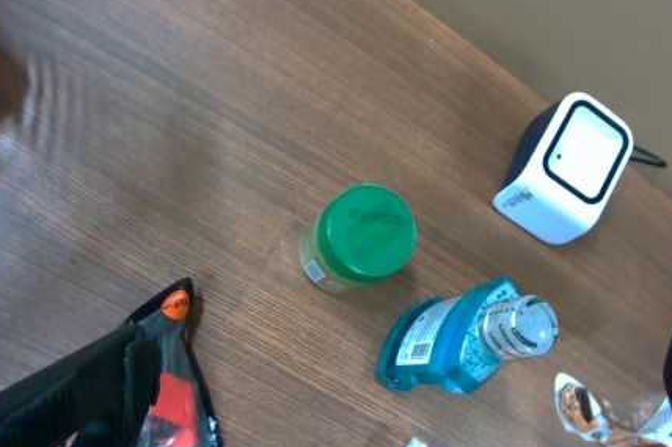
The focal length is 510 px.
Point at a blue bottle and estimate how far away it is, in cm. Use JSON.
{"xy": [462, 334], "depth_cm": 29.7}
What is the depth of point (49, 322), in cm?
32.4
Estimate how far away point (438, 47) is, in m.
0.550
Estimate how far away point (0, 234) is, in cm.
32.9
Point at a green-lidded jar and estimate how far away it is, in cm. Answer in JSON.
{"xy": [357, 243], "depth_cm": 34.1}
